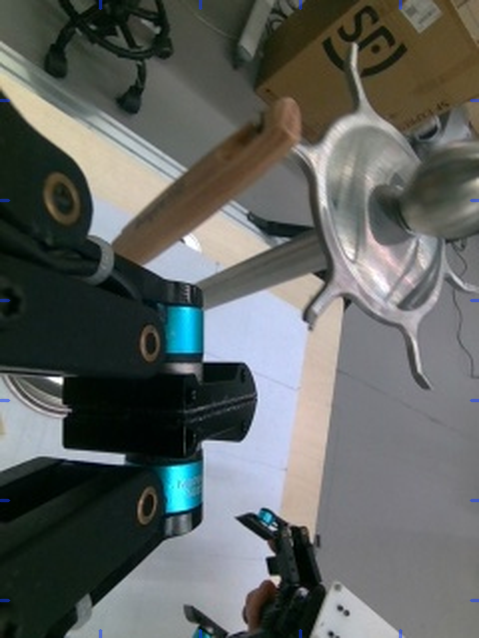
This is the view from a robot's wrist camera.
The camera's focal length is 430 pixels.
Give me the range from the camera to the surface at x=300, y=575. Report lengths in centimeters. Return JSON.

{"estimate_cm": 40.0}

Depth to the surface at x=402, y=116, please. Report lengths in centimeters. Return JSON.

{"estimate_cm": 165.6}

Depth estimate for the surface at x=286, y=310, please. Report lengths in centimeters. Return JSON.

{"estimate_cm": 69.0}

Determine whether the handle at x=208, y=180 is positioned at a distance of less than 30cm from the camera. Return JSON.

{"estimate": true}

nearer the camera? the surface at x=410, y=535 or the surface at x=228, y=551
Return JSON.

{"estimate": "surface at x=228, y=551"}

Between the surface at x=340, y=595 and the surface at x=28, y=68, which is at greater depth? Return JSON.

{"estimate": "surface at x=28, y=68"}

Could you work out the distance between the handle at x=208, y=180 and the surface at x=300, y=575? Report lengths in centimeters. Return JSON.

{"estimate_cm": 38.7}

